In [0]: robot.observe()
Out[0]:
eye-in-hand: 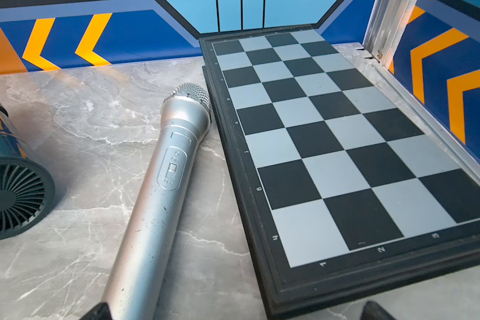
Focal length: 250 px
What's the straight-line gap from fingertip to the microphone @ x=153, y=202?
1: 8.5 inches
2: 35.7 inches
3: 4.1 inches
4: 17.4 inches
3

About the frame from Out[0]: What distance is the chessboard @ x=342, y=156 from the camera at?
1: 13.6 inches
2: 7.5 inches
2

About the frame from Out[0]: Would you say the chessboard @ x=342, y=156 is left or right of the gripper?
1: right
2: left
1

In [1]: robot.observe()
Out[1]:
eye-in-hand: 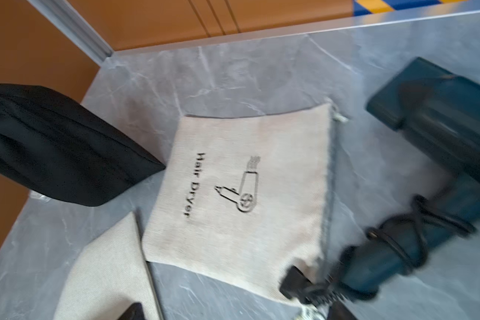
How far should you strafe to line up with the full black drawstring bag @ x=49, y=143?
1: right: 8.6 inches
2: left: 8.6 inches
2

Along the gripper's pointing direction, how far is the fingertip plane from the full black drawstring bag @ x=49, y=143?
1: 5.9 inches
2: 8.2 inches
2

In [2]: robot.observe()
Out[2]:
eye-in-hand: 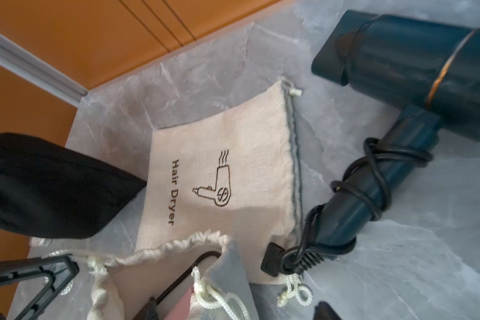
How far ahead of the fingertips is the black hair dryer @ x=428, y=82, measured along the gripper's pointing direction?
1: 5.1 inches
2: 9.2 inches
1

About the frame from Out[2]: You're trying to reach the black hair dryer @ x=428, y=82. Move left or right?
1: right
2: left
1

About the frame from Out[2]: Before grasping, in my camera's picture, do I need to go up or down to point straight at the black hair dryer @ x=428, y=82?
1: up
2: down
1

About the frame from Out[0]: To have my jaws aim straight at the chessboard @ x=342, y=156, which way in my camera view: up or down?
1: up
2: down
1

